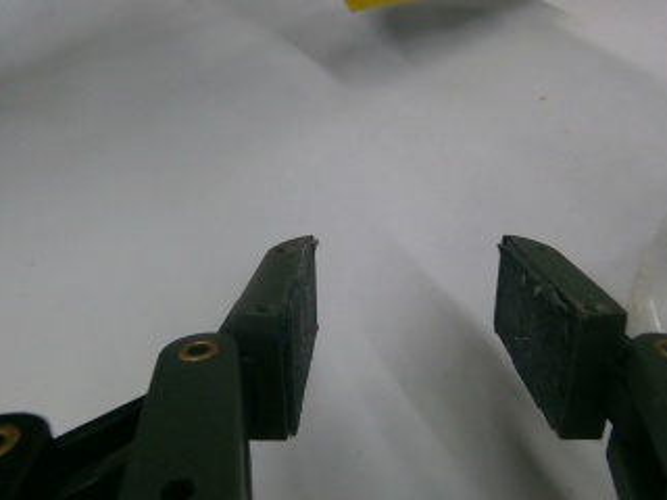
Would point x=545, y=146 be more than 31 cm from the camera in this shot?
Nope.
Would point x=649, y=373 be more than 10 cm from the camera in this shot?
Nope.
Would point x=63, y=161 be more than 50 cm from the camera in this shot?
Nope.
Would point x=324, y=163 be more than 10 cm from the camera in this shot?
Yep.
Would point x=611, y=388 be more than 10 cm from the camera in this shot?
Nope.
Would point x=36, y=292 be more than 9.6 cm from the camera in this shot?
Yep.
